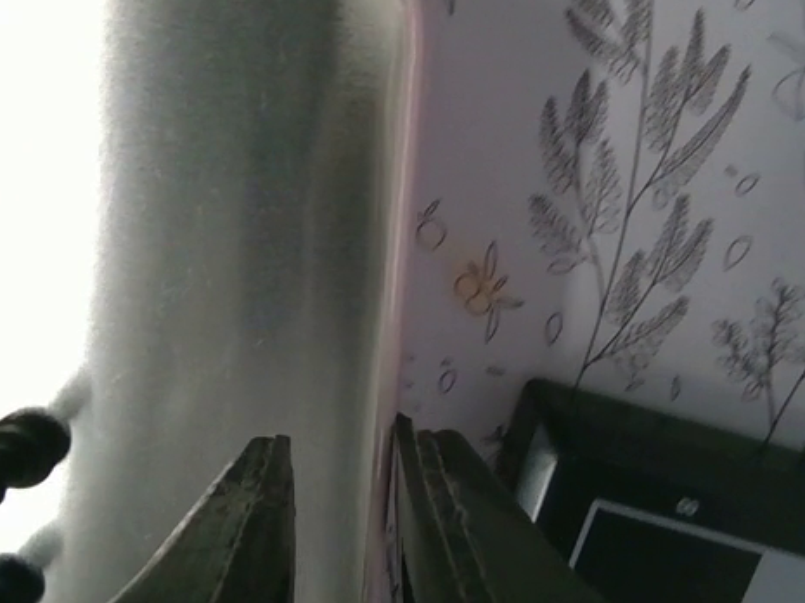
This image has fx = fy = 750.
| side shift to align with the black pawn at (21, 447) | 2.6 in to the left |
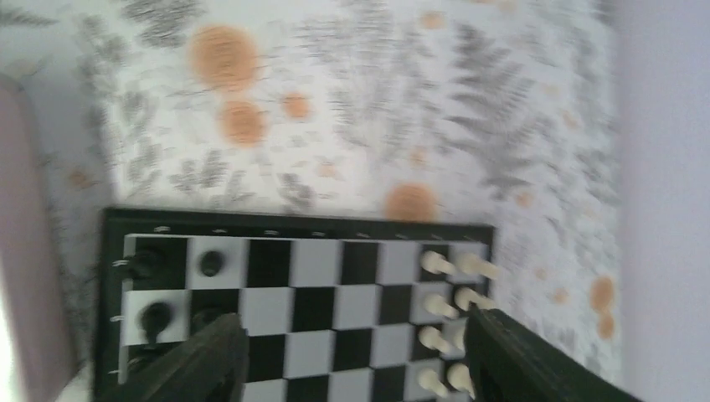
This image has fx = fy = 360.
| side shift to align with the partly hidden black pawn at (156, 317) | 4.8 in to the left |
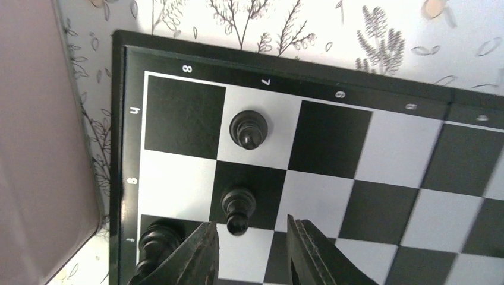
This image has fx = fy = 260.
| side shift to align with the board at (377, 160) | 2.1 in to the right |
